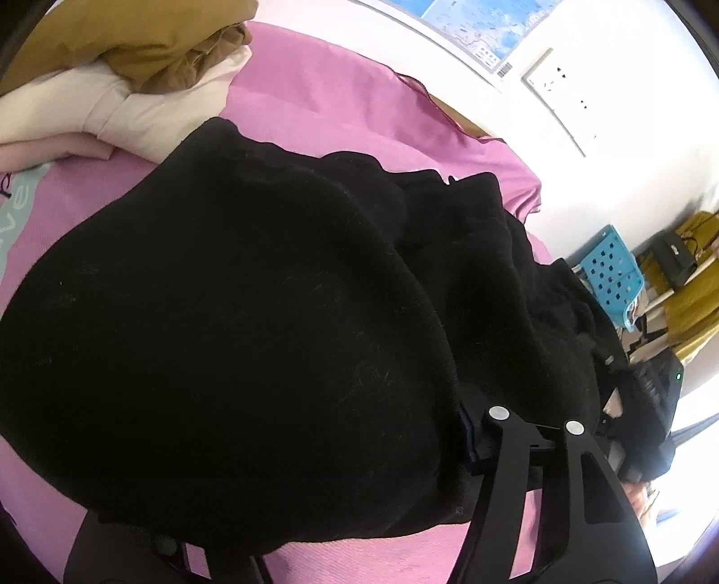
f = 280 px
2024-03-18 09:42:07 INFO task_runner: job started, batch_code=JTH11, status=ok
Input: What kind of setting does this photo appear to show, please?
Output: It appears to be an indoor living space with a bed against a white wall.
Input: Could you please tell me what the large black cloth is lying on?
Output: A pink sheet
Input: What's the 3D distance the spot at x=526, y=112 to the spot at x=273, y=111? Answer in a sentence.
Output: As the crow flies, the spot at x=526, y=112 to the spot at x=273, y=111 is 38.8 cm.
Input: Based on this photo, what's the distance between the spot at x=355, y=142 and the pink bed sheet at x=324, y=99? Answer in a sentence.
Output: The distance of the spot at x=355, y=142 from the pink bed sheet at x=324, y=99 is about 12.2 cm.
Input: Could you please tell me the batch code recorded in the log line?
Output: The batch code is JTH11.
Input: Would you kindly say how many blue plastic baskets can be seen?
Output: There is one blue plastic basket.
